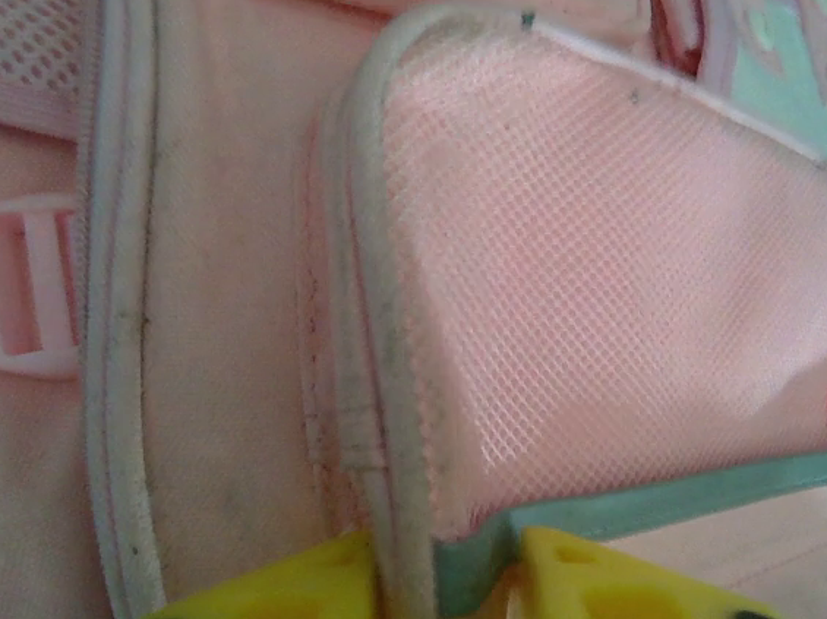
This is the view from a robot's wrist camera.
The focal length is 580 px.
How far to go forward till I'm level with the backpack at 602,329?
Looks like 41 millimeters.
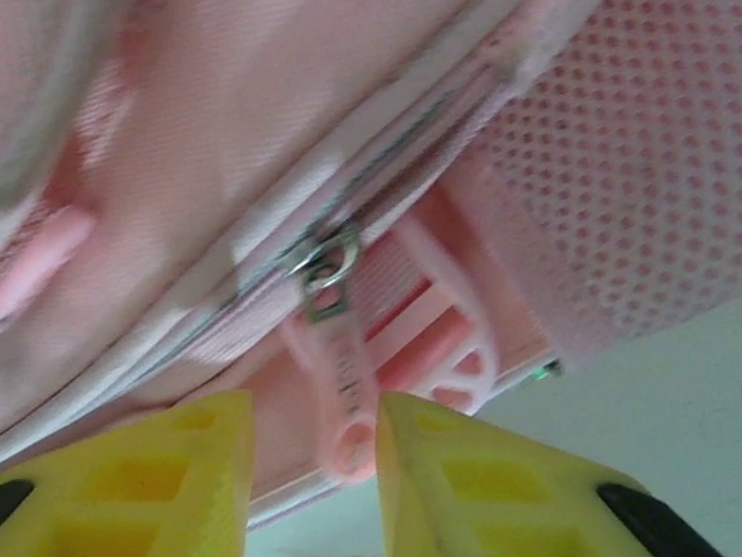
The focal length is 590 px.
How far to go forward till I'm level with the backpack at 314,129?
Looks like 15 millimeters.
